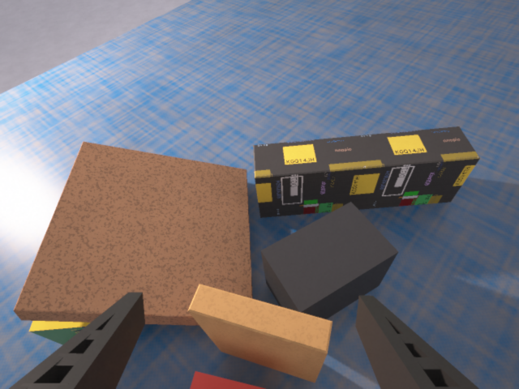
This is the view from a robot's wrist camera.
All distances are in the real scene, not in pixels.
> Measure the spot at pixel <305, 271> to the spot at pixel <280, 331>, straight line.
about 5.6 cm
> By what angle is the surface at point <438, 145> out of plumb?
about 90°
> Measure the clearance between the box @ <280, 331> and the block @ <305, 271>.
about 1.0 cm
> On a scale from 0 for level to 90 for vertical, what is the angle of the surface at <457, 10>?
about 0°
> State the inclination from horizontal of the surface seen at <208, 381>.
about 0°
